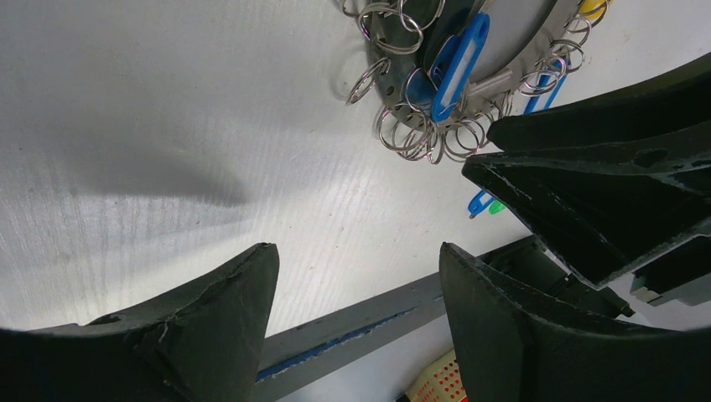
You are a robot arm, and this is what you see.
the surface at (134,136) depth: 0.114 m
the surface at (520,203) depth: 0.180 m
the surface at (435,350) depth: 0.648 m
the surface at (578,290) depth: 0.438 m
